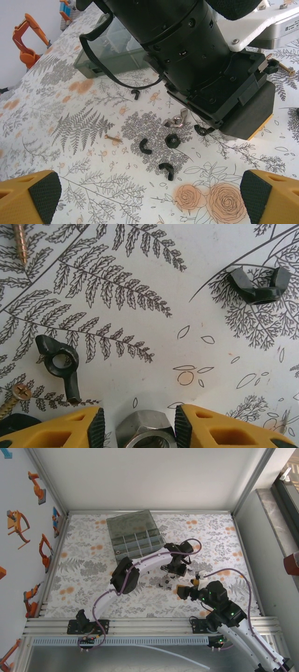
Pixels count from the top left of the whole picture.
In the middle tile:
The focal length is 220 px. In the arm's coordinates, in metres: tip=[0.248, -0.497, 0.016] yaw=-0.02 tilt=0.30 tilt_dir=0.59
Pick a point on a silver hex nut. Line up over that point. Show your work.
Silver hex nut: at (144, 446)
Where the gripper would land: (140, 415)
Gap right in the picture ≈ 0.001 m
Gap up in the picture ≈ -0.015 m
Picture right, in the arm's axes = (cos(yaw), sin(yaw)) = (cos(-0.02), sin(-0.02)) = (1.000, -0.020)
Picture up, in the arm's axes = (-sin(yaw), cos(yaw)) = (0.020, 1.000)
Move = gap right · picture right + gap up · picture up = 0.001 · (1.000, -0.020) + (-0.015) · (0.020, 1.000) = (0.001, -0.015) m
Target = tip + move = (0.248, -0.497) + (0.001, -0.015) = (0.249, -0.512) m
Length of the move = √(0.001² + (-0.015)²) = 0.015 m
Lined up already (within 0.02 m)? 0.015 < 0.02, so yes
